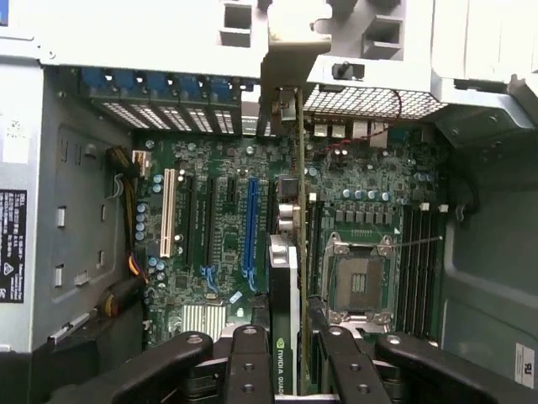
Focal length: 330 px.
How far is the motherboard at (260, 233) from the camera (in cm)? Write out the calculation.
Actual span ≈ 31.0 cm
Edge pixels: (136, 239), (438, 225)
Apparent span = sqrt((438 - 136)^2 + (239 - 225)^2) = 302 px
Distance = focal length * actual span / apparent span = 330 * 31.0 / 302 = 33.9 cm
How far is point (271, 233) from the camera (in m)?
0.332
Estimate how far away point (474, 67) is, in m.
0.373
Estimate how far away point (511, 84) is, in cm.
21.1
